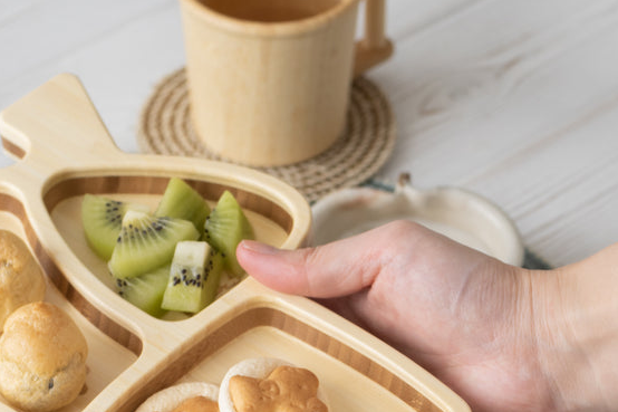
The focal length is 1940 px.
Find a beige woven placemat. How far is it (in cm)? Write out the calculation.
Pixel: (303, 176)
Endpoints: (139, 121), (390, 150)
Size in the image = sqrt((390 - 139)^2 + (150 - 121)^2) = 253 px
Real size: about 11.2 cm
Distance from the camera = focal length * real size / size in the image = 1940 * 11.2 / 253 = 85.9 cm
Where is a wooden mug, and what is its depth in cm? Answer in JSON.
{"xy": [279, 37], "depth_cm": 78.4}
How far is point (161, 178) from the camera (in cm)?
74.0
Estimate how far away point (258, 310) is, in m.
0.70
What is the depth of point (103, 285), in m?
0.70
